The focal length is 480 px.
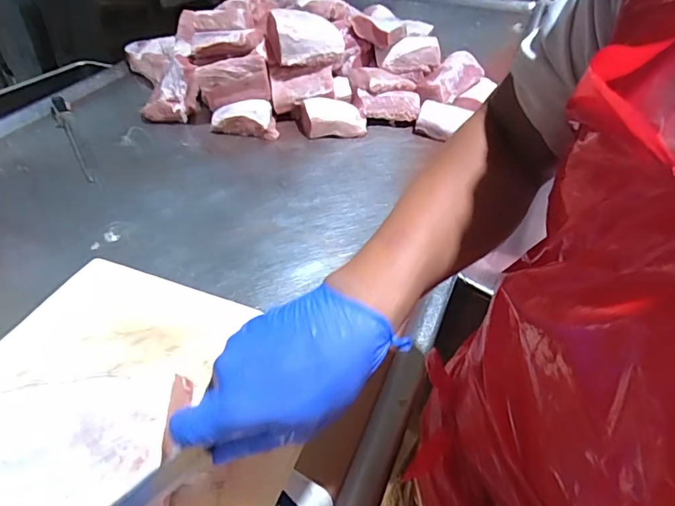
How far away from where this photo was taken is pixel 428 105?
1115 millimetres

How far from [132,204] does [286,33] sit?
0.512 metres

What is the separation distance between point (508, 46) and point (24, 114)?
152.6 centimetres

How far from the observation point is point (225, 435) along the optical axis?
28.1cm

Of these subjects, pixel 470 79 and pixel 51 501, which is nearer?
pixel 51 501

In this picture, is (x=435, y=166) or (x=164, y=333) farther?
(x=164, y=333)

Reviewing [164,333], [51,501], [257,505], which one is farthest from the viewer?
[164,333]

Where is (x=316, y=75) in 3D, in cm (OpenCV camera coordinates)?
(-5.3, -43.7, 114.5)

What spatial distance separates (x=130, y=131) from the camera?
117.8cm

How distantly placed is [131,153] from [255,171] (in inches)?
12.10

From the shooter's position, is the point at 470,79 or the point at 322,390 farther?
the point at 470,79

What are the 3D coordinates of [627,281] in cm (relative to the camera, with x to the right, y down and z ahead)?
(12.0, 1.1, 19.7)

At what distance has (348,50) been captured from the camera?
3.822ft

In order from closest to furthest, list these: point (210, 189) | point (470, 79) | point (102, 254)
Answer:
1. point (102, 254)
2. point (210, 189)
3. point (470, 79)

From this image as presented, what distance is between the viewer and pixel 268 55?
3.696ft

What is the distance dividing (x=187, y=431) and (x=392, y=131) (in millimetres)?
976

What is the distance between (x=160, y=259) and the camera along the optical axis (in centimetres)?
80.9

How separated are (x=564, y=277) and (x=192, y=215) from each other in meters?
0.766

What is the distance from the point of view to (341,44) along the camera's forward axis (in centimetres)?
115.1

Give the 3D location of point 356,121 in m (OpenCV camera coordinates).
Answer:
(0.044, -0.305, 1.084)

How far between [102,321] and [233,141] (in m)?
0.733

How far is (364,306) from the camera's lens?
0.944 feet

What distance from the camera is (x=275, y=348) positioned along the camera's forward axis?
0.924ft
